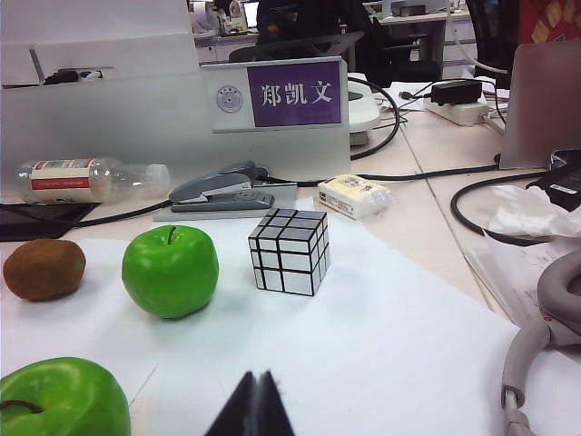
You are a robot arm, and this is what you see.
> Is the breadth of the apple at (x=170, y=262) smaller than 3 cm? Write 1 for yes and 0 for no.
0
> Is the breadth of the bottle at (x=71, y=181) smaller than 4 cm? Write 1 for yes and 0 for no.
0
